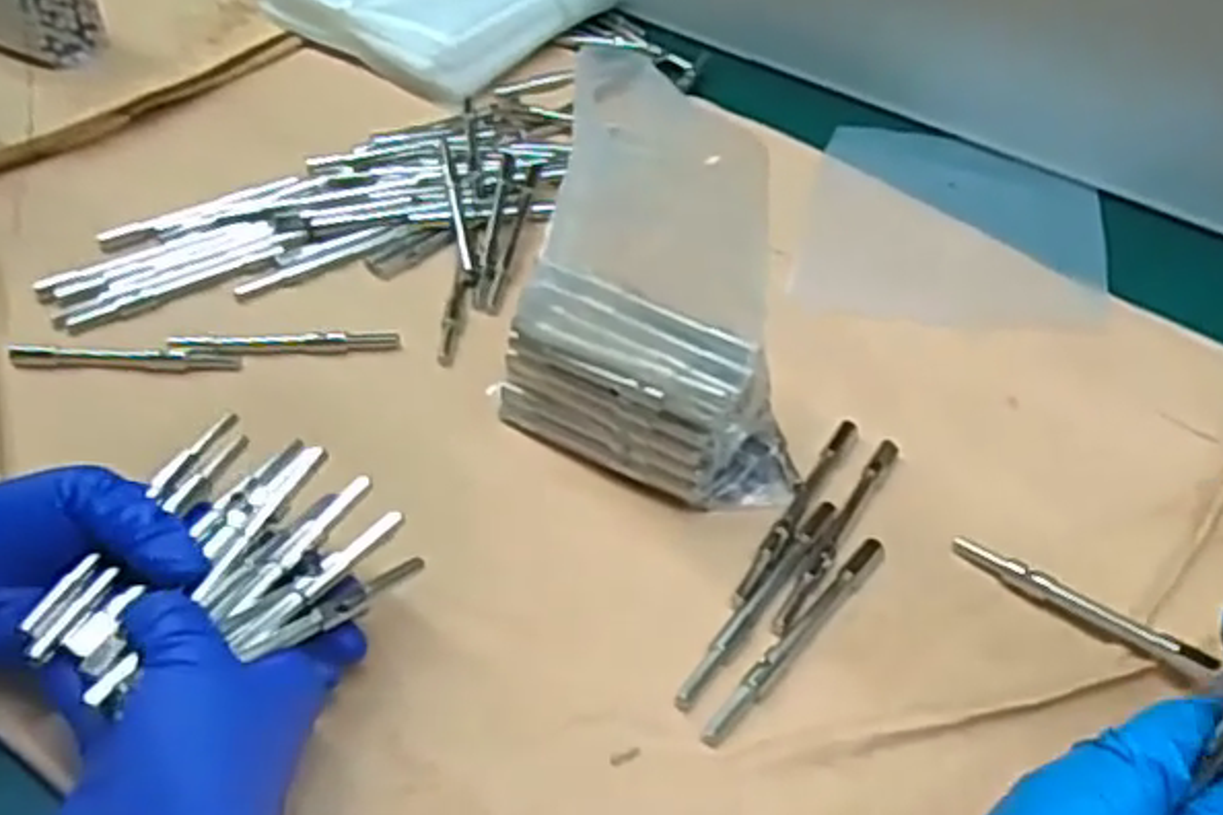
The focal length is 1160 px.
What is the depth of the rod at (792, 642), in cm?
45.2
